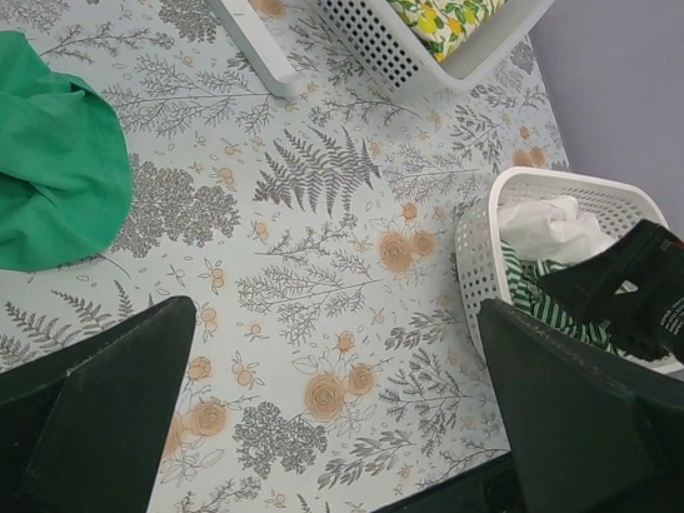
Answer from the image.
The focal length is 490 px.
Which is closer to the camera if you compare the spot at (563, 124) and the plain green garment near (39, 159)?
The plain green garment near (39, 159) is closer to the camera.
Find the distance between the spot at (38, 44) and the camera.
It's roughly 15.6in from the lens.
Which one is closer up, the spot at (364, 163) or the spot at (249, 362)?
That would be the spot at (249, 362).
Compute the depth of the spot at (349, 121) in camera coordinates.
Roughly 21.5in.
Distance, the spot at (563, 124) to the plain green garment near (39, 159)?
Somewhere around 29.7in.
